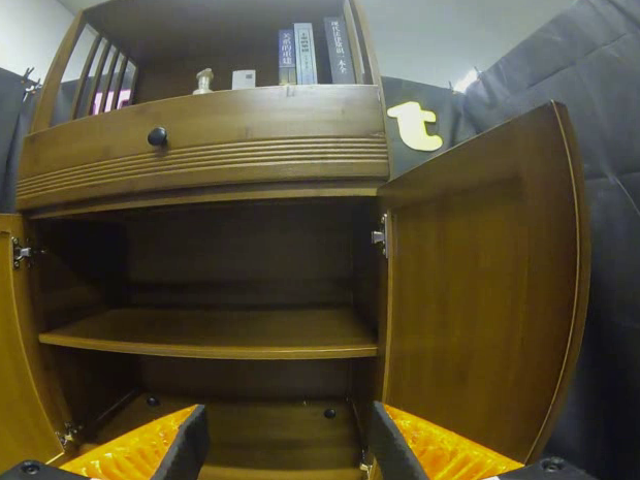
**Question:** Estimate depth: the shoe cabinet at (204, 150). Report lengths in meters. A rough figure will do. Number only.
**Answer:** 0.38

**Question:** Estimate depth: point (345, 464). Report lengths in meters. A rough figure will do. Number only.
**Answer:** 0.48

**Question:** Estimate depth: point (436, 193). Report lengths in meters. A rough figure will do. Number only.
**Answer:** 0.25

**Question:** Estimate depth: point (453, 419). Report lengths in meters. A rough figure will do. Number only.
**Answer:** 0.20

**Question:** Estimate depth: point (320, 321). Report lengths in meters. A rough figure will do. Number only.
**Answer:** 0.54

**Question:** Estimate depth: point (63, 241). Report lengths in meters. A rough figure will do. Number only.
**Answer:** 0.47

